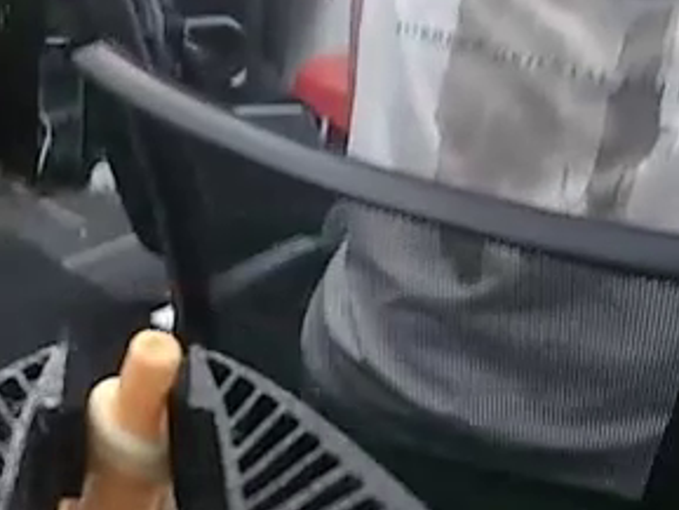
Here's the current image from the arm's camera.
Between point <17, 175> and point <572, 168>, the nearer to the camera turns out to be point <572, 168>.
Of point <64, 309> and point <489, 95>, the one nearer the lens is point <489, 95>.
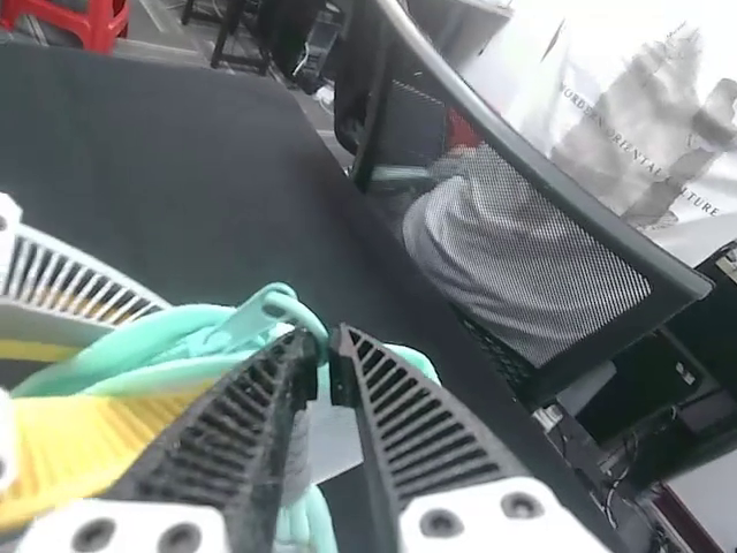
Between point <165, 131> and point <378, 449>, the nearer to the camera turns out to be point <378, 449>.
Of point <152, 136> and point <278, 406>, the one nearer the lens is point <278, 406>.
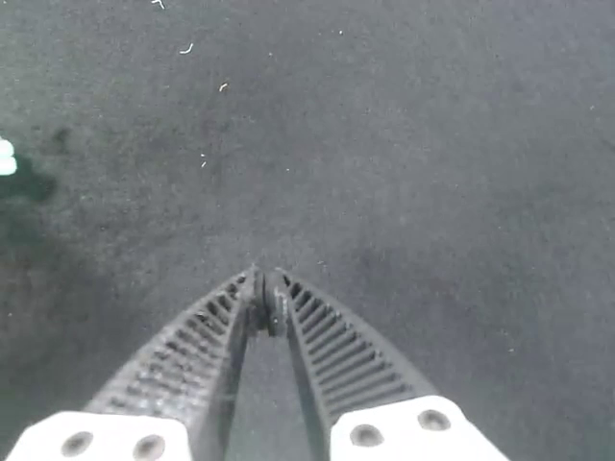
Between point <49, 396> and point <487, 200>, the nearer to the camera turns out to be point <49, 396>.
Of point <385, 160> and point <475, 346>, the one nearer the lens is point <475, 346>.
